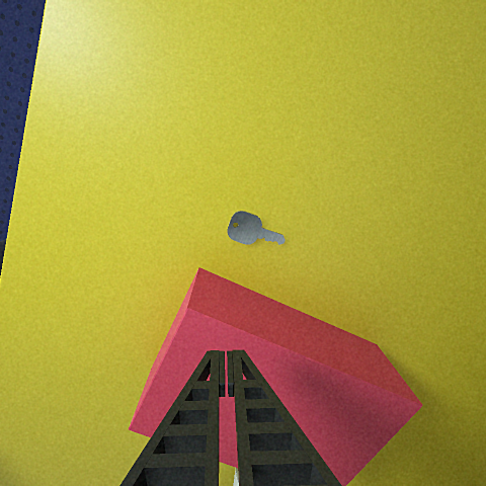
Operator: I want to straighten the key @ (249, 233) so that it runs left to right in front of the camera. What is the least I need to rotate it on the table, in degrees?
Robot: Around 20°
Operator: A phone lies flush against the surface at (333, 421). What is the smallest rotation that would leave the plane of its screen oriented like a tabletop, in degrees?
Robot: Around 0°
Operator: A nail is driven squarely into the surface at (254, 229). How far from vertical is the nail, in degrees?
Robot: Around 1°
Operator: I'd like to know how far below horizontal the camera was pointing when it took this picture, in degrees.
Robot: Around 71°
